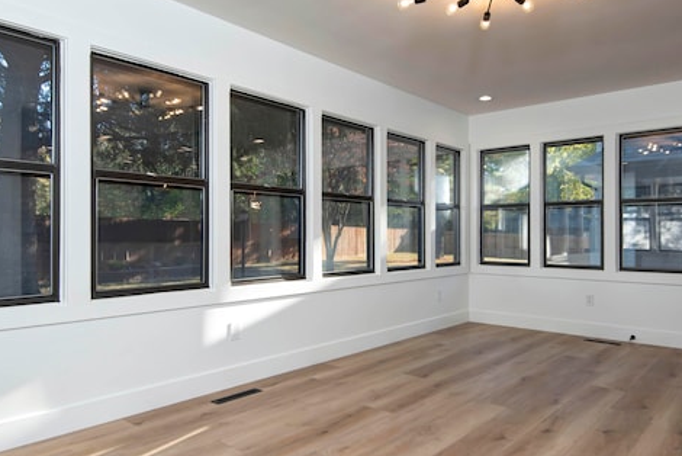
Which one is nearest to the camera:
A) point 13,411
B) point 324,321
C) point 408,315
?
point 13,411

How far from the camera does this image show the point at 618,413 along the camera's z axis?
10.0 ft

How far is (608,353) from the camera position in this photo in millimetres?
4545

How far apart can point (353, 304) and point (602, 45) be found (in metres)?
3.18

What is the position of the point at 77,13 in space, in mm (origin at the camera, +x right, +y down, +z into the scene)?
(-1551, -1271, 3070)

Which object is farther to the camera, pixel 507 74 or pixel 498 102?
pixel 498 102

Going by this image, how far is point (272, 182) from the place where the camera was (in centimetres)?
411

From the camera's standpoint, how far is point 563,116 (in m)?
5.56

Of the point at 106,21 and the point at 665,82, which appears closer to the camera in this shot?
the point at 106,21

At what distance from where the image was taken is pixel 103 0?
316 centimetres

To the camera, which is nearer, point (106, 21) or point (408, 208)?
point (106, 21)

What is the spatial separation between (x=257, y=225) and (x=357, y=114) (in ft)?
5.30

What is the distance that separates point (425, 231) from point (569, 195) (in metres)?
1.76

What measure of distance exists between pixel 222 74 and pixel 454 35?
181 cm

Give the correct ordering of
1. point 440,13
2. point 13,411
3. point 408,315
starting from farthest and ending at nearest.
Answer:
point 408,315 > point 440,13 > point 13,411

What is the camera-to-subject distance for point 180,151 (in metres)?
3.56

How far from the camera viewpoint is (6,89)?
289 cm

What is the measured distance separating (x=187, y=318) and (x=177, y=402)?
0.57 meters

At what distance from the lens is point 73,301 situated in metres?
3.00

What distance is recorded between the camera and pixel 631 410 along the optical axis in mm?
3096

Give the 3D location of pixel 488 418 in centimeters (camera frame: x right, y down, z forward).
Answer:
(94, 122, 303)

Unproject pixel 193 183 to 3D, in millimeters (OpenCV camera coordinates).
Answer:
(-1035, -314, 3582)

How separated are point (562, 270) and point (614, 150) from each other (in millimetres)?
1480
